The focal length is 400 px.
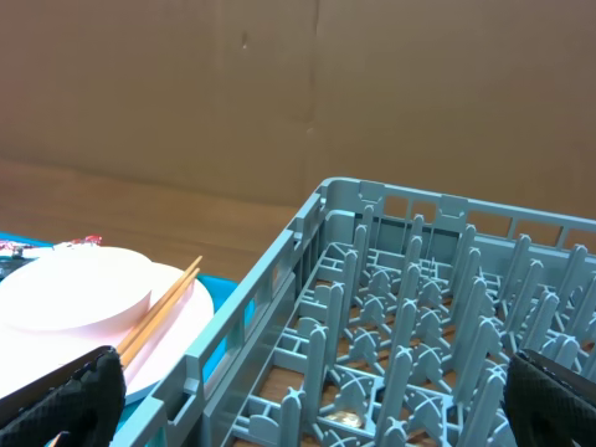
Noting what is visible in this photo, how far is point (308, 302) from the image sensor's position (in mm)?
391

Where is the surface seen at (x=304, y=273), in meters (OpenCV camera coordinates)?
(0.007, 0.051, 0.410)

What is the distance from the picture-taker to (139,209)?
606 millimetres

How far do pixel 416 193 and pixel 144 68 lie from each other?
0.45 metres

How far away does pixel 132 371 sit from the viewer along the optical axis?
0.30 m

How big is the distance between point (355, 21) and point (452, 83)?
150 millimetres

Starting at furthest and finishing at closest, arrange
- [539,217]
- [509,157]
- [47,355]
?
[509,157] > [539,217] > [47,355]

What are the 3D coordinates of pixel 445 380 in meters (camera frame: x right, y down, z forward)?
(0.123, 0.131, 0.330)

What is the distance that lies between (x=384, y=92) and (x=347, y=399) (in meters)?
0.41

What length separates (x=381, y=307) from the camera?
1.269 ft

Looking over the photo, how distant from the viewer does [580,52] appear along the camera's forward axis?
0.47 meters

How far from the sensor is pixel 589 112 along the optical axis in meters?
0.49

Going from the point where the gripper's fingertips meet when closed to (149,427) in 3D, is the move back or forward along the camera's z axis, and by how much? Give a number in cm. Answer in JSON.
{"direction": "forward", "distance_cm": 7.8}

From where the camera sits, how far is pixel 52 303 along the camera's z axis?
1.035 feet

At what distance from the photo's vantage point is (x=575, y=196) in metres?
0.53

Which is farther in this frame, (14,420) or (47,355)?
(47,355)

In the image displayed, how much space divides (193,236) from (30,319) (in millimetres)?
254

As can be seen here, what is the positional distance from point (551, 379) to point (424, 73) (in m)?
0.52

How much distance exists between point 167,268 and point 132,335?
11.8 cm

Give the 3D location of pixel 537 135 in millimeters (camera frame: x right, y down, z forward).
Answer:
(316, -116, 516)

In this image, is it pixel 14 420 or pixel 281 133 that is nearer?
pixel 14 420

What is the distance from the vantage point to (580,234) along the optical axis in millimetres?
461

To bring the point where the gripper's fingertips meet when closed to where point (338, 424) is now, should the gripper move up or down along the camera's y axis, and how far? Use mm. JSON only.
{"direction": "down", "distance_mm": 100}

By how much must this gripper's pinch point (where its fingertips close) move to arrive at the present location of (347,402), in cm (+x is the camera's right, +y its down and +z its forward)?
(3.2, 9.5, 19.4)

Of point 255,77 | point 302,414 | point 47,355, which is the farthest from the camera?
point 255,77

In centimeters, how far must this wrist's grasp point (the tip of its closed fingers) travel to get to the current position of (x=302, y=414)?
18.4

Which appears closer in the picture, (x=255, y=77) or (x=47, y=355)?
(x=47, y=355)
